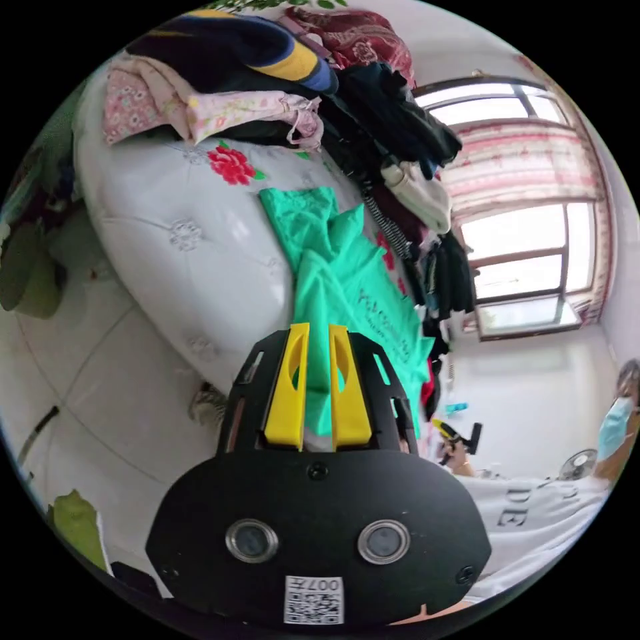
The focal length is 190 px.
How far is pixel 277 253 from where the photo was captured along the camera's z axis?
0.843 feet

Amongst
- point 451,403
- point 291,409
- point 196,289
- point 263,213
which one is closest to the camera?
point 291,409

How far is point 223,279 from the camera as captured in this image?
196mm

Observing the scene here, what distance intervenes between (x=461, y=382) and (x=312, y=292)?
238.0 centimetres

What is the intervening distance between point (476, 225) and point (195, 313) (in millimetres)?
2422

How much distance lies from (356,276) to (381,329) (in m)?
0.159

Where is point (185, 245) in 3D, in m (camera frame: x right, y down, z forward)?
(-0.150, -0.088, 0.160)

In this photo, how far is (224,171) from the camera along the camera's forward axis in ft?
0.634

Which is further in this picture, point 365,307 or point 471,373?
point 471,373

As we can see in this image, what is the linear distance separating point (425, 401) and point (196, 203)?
101.4 cm

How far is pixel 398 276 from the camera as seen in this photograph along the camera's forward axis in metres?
0.678

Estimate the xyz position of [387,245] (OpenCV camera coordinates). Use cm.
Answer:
(23.8, -30.2, 64.0)

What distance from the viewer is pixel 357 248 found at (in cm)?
42.9

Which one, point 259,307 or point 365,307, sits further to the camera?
point 365,307

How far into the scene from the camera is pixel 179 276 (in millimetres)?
162

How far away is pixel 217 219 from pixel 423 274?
78.1 cm

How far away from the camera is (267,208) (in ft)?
0.788

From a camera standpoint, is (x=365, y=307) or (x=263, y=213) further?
(x=365, y=307)

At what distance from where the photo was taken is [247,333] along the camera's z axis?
215 mm

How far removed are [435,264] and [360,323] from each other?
51.6 cm

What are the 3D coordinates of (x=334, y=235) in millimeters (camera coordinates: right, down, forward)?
(21, -169, 322)

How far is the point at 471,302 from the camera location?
660 mm

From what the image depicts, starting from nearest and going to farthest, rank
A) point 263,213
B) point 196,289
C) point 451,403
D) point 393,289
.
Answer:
1. point 196,289
2. point 263,213
3. point 393,289
4. point 451,403
